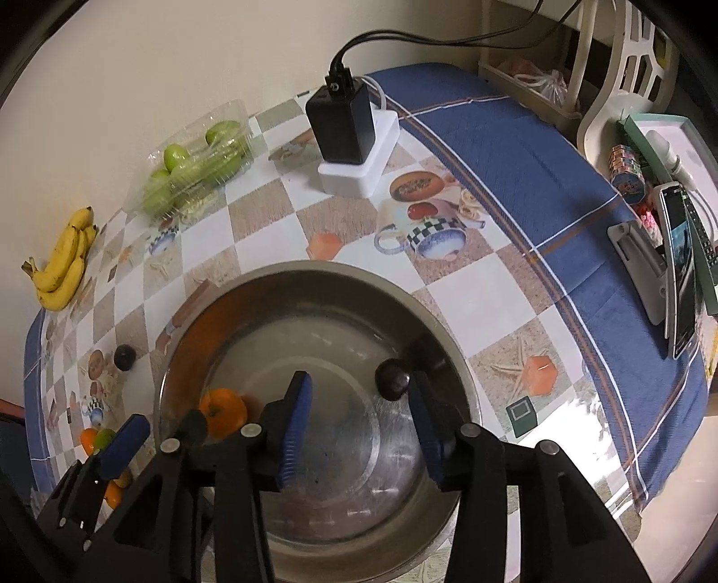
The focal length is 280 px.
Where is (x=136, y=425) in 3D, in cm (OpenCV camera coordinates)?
(-14.8, 7.8, 12.7)

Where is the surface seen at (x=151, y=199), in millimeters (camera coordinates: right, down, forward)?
(-248, -131, 243)

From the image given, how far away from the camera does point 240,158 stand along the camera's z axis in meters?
0.263

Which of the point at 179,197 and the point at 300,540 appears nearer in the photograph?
the point at 300,540

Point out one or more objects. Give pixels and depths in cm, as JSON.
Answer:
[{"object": "black adapter", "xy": [342, 125], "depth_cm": 17.4}, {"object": "dark round fruit", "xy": [392, 380], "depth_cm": 16.3}]

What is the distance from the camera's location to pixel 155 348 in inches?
8.67

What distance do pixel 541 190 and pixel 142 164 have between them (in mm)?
515

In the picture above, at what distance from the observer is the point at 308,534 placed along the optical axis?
14.9 cm

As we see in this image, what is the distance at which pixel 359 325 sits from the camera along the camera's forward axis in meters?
0.193

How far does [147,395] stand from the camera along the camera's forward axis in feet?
0.675

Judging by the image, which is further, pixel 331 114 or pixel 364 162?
pixel 364 162

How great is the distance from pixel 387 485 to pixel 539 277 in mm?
193

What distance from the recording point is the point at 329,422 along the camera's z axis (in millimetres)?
177

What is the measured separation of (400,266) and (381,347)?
0.065 meters

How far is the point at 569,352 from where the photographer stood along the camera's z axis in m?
0.162

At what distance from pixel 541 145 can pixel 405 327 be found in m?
0.292

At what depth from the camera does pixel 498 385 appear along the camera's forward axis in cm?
16.6

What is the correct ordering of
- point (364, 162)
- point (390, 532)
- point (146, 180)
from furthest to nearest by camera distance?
point (146, 180) → point (364, 162) → point (390, 532)
